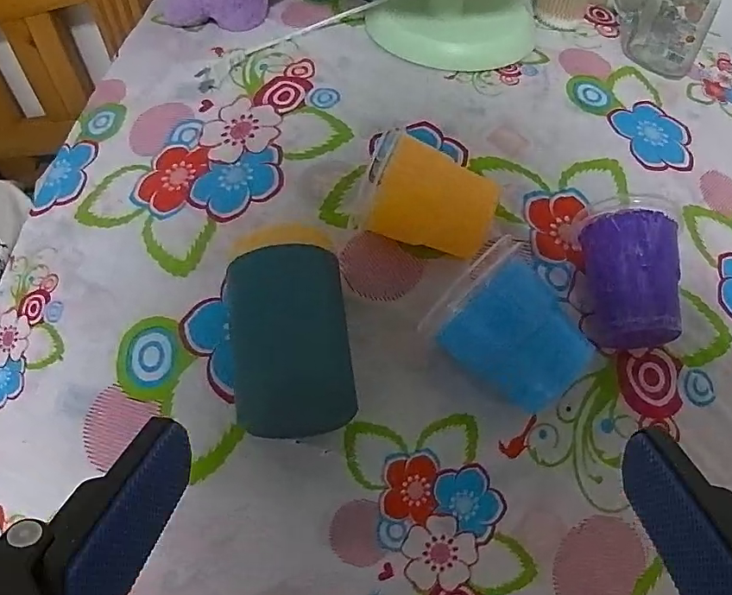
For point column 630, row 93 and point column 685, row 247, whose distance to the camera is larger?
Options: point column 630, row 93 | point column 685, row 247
point column 630, row 93

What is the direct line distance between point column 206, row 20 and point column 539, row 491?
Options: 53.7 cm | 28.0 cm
53.7 cm

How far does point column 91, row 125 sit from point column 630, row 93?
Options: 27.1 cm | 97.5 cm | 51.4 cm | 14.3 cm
51.4 cm

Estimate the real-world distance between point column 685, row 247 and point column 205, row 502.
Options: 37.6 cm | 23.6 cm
37.6 cm

